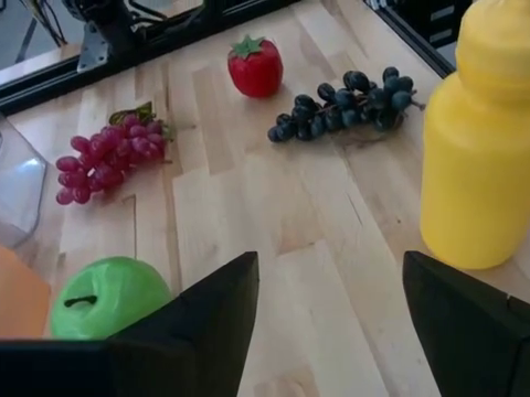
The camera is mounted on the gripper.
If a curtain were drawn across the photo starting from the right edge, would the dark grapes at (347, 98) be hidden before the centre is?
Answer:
yes
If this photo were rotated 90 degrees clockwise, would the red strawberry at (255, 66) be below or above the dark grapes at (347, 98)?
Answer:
above
